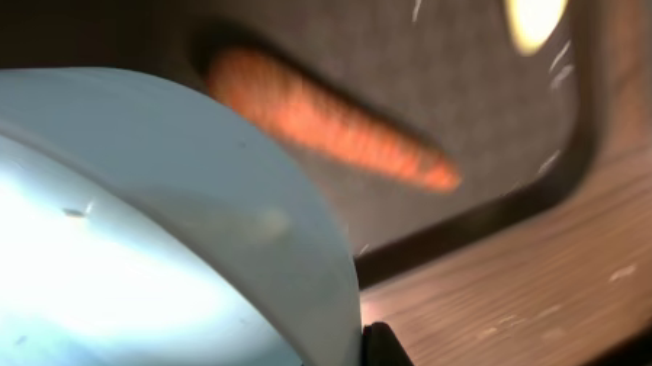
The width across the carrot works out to 2.6 centimeters.
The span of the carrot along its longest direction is 12.7 centimeters.
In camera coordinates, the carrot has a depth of 20.2 centimeters.
